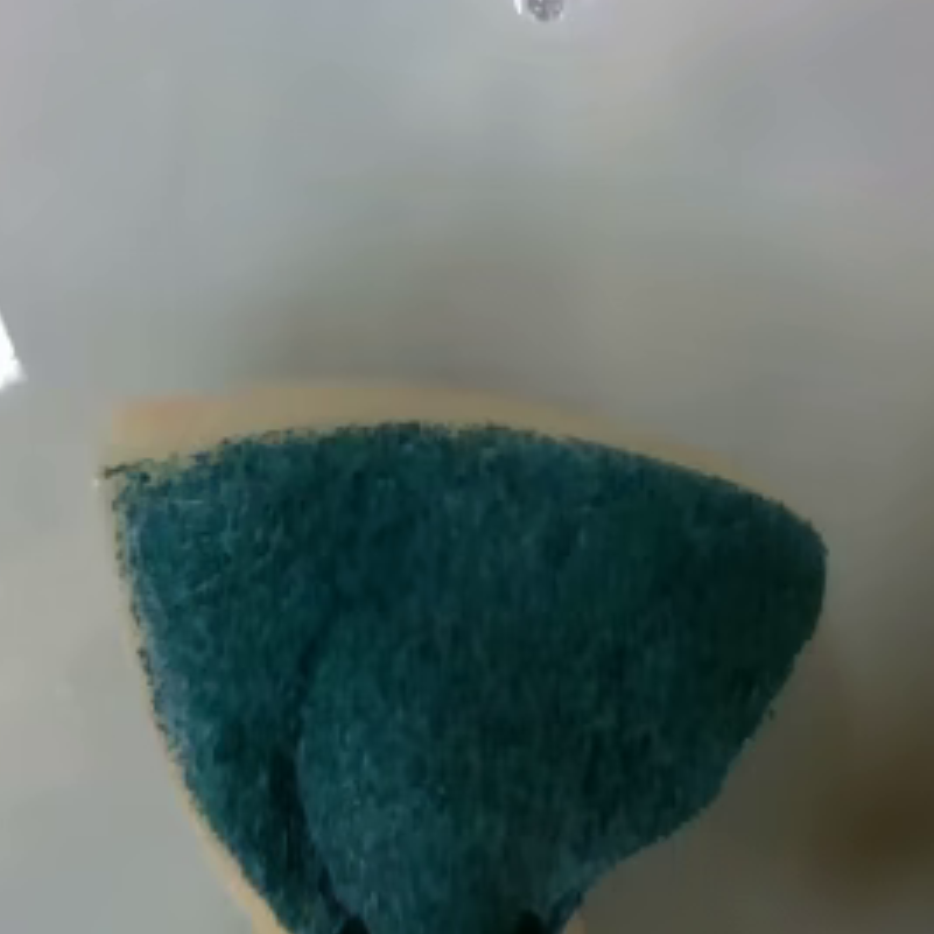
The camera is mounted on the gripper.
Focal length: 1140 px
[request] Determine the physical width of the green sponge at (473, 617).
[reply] The green sponge at (473, 617) is roughly 5.3 cm across.
